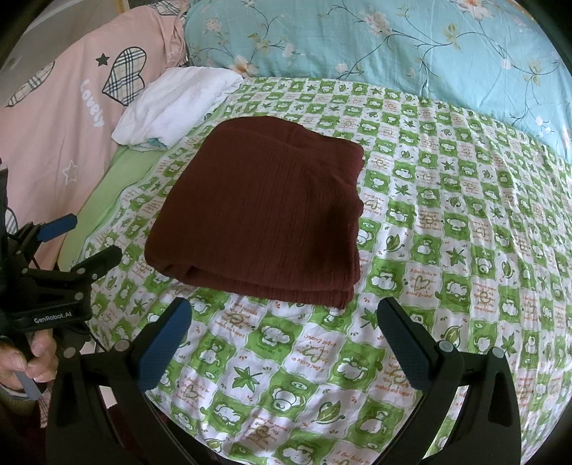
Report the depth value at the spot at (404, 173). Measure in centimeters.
approx. 29.6 centimeters
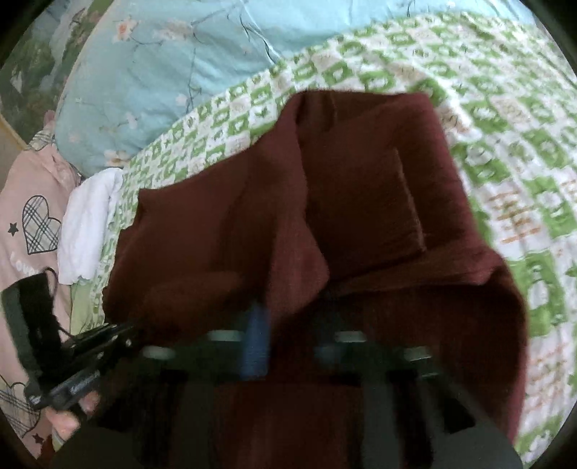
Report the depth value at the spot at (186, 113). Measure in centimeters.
approx. 39.4 centimeters
